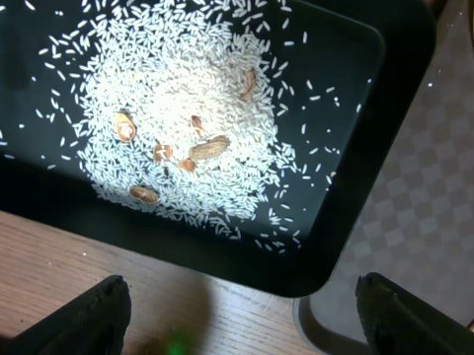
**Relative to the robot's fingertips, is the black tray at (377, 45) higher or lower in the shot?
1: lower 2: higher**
2

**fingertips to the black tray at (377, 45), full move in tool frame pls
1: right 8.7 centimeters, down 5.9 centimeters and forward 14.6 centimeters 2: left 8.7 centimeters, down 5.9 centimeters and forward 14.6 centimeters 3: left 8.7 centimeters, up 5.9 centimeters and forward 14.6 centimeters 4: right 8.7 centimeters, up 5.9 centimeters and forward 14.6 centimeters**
4

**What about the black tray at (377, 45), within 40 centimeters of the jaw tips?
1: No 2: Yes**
2

